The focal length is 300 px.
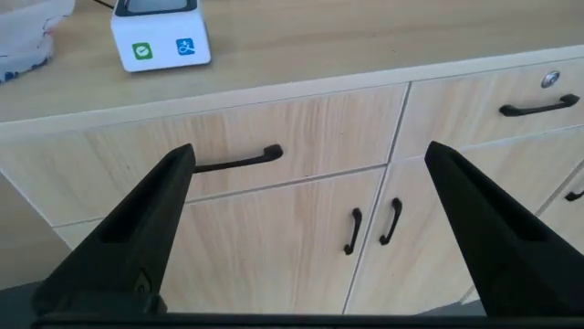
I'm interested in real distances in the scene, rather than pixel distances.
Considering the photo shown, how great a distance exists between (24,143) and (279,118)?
0.26m

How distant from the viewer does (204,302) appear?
60.5cm

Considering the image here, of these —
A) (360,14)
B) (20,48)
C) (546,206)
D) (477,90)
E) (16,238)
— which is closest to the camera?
(20,48)

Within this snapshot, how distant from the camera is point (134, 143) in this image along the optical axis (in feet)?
1.06

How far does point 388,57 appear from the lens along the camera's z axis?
15.18 inches

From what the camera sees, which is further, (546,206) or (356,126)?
(546,206)

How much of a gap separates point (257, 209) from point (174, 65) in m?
0.23

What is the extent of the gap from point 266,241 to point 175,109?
0.29 metres

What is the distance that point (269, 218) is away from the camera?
487 millimetres

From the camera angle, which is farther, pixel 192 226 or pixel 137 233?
pixel 192 226

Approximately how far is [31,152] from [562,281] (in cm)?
39.3

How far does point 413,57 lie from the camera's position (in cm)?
38.7

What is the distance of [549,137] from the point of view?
55.4 centimetres

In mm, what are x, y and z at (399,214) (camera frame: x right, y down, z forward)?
(195, 88, 542)

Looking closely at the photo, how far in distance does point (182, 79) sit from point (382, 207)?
400mm

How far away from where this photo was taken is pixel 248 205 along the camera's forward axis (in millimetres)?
451

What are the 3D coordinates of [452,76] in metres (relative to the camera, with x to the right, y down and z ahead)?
(0.212, -0.117, 0.395)

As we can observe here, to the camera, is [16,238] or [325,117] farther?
[16,238]

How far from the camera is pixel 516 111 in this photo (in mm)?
458

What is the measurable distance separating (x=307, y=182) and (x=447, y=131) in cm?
23.6

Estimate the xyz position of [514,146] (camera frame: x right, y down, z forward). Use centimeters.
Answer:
(41.0, -3.4, 55.1)

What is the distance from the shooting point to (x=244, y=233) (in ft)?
1.62

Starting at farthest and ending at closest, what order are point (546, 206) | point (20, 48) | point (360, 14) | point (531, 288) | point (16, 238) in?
point (16, 238) → point (546, 206) → point (360, 14) → point (20, 48) → point (531, 288)
